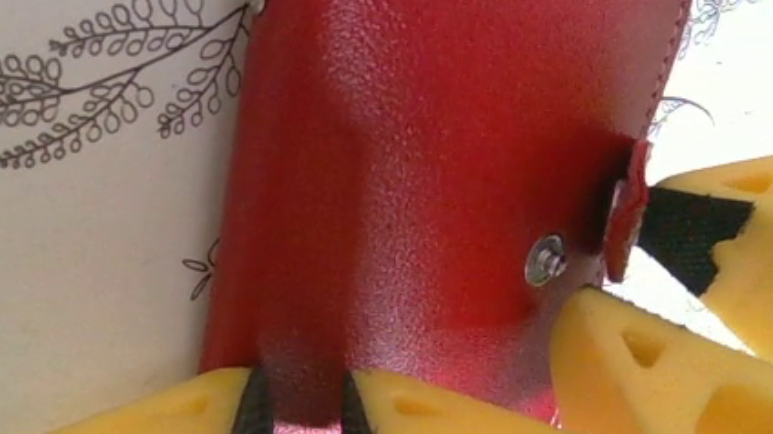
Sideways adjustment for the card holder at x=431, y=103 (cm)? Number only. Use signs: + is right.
1.5

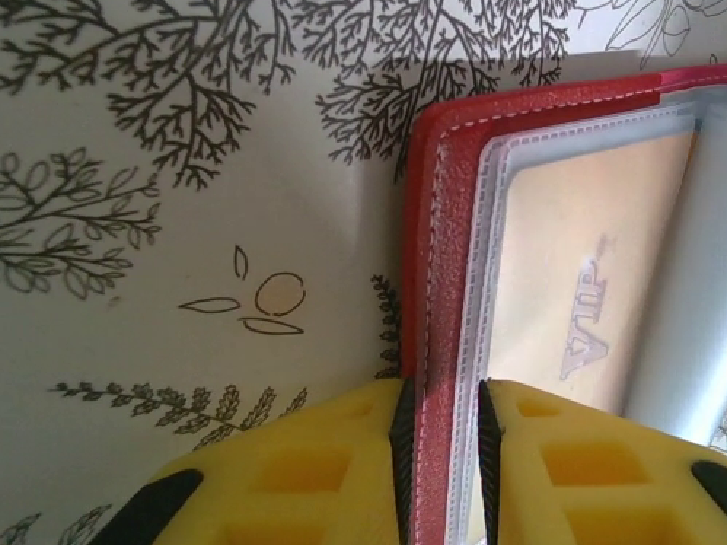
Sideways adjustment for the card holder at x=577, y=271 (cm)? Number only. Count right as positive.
2.6

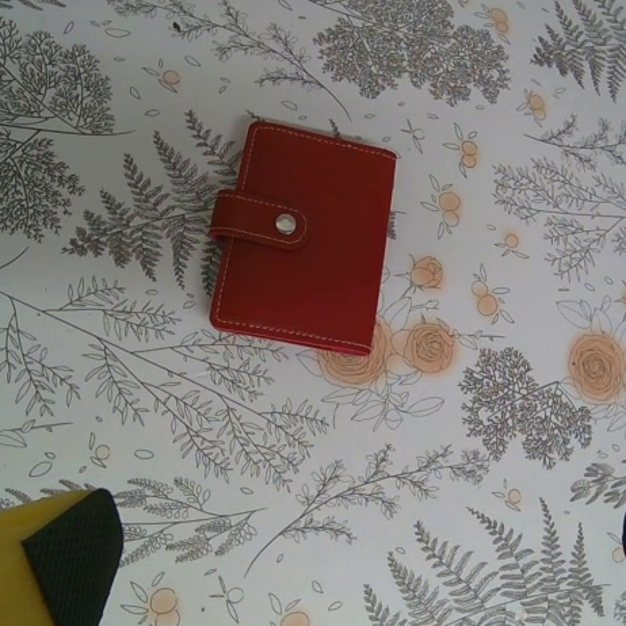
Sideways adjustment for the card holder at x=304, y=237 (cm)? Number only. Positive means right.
-2.9

